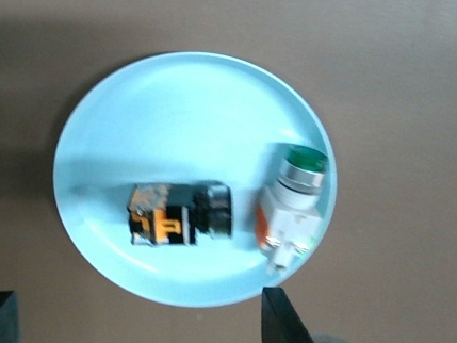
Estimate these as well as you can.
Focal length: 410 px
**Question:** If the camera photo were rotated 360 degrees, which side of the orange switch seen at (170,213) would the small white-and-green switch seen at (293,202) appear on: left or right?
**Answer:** Right

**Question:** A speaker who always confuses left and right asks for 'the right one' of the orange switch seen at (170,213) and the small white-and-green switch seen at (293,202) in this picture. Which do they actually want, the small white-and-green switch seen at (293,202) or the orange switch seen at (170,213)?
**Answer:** The orange switch

